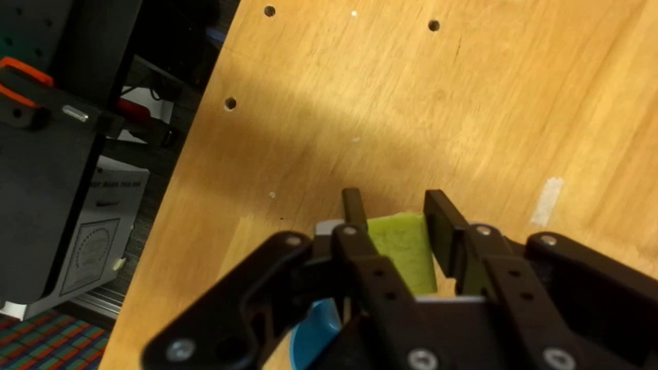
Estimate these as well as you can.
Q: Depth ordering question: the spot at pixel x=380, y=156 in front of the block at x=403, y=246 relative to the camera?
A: no
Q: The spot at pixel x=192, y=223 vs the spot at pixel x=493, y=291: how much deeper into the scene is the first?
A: approximately 22.0 cm
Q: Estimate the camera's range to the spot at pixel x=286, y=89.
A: approximately 30.9 cm
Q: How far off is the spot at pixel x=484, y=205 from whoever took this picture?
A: approximately 30.3 cm
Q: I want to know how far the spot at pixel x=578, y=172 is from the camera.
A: approximately 29.7 cm
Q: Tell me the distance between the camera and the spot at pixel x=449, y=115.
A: approximately 30.5 cm
